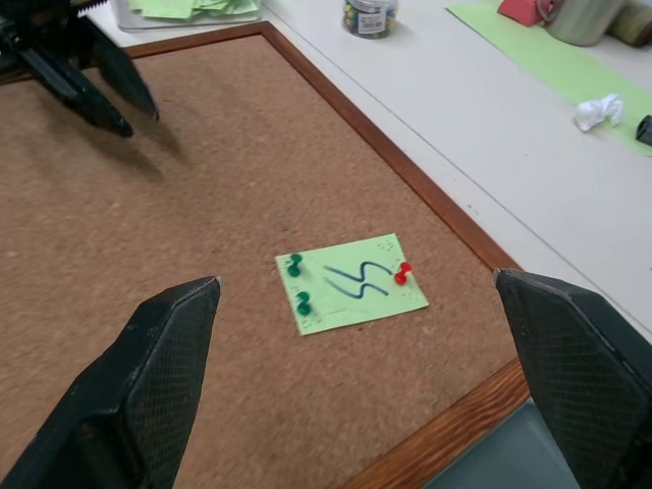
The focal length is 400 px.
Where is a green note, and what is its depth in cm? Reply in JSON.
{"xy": [351, 287], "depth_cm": 22.7}
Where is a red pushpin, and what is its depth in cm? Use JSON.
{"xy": [405, 267], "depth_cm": 22.4}
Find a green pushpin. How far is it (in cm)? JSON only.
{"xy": [295, 257], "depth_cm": 22.3}
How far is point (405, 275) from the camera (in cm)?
23.5
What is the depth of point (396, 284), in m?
0.231
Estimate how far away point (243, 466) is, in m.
0.168
